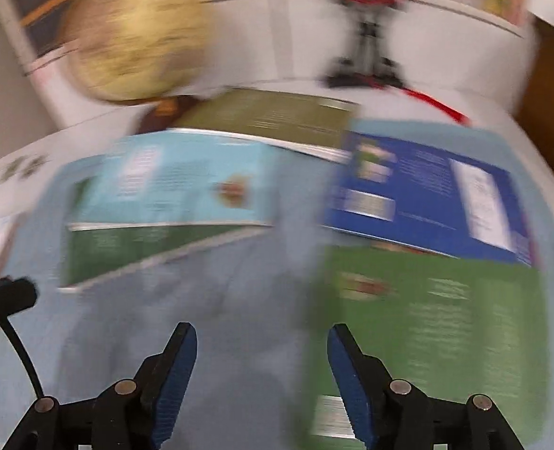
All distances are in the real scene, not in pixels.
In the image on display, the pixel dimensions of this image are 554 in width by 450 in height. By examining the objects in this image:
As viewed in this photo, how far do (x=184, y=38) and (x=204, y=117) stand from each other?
0.399ft

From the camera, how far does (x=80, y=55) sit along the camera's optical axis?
0.24 meters

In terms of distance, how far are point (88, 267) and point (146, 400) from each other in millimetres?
246

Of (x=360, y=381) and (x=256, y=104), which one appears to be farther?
(x=256, y=104)

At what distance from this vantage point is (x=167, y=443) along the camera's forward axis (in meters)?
0.16

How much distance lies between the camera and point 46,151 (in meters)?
0.46

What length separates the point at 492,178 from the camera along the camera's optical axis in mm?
283

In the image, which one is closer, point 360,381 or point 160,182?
point 360,381

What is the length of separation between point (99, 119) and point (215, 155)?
363 millimetres

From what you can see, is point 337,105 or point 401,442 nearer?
point 401,442

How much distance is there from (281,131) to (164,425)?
0.33 m

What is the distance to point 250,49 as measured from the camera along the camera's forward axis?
440mm

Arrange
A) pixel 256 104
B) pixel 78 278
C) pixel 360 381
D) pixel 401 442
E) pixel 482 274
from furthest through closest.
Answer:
pixel 256 104 → pixel 78 278 → pixel 482 274 → pixel 360 381 → pixel 401 442

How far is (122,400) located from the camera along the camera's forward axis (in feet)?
0.20

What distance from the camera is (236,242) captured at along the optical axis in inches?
10.44

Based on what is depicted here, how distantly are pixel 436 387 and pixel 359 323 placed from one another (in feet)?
0.26

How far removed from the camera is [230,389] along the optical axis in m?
0.19

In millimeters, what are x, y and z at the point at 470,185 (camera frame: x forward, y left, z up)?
(276, -218, 50)

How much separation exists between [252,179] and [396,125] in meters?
0.23

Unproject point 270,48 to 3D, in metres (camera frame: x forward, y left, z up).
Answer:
(0.439, 0.006, 0.308)

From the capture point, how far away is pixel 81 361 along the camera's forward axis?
0.20 m

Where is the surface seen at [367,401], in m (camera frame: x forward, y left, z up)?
(0.068, -0.026, -0.049)

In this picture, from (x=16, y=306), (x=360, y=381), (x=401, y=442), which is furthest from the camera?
(x=16, y=306)
